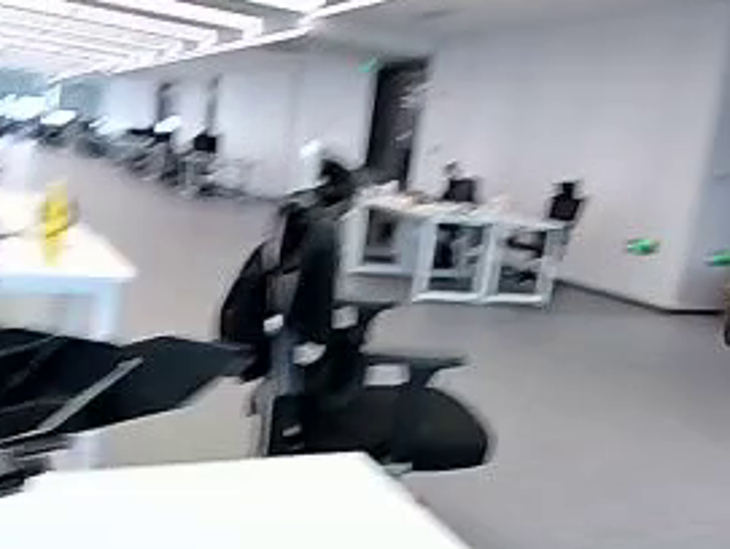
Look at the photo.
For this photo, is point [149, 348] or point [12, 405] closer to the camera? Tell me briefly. point [12, 405]
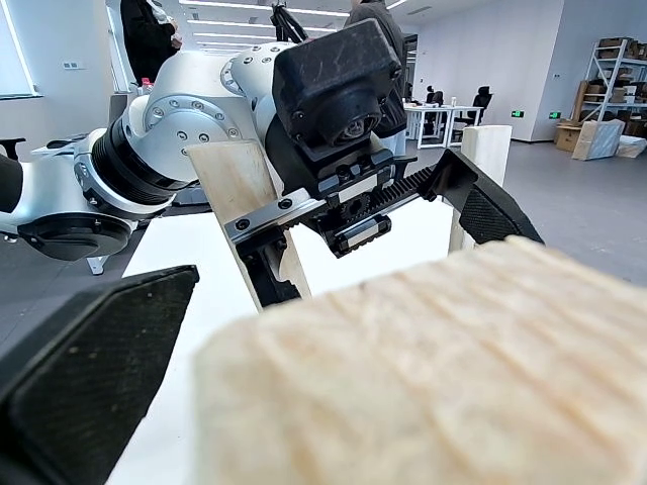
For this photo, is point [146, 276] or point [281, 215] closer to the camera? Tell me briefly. point [146, 276]
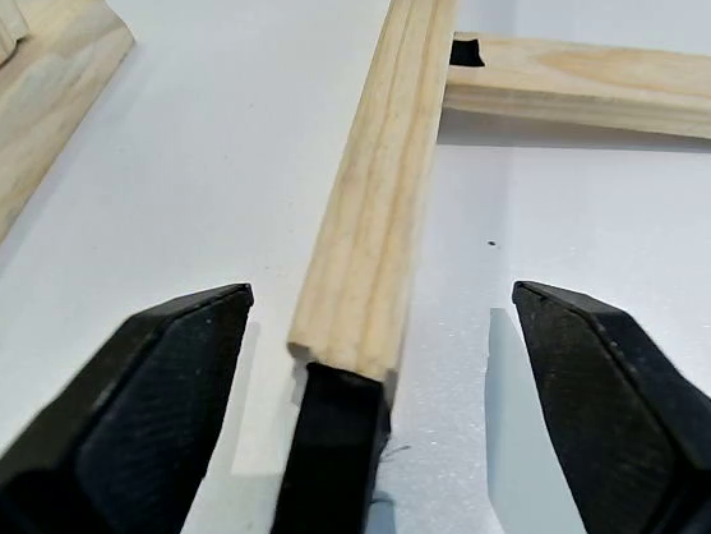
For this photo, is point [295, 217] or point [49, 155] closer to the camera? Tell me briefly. point [295, 217]
